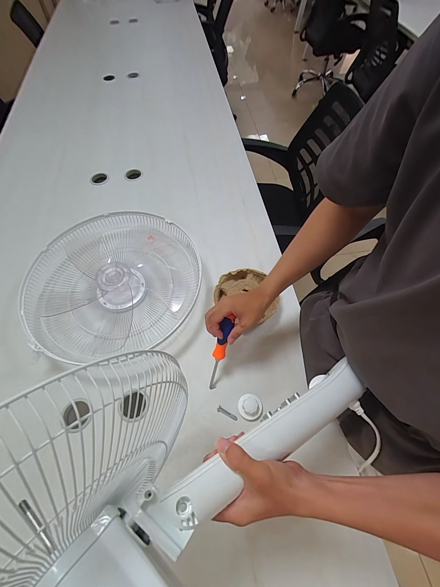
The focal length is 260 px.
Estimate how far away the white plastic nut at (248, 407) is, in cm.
56.0
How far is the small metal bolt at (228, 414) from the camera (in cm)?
56.4
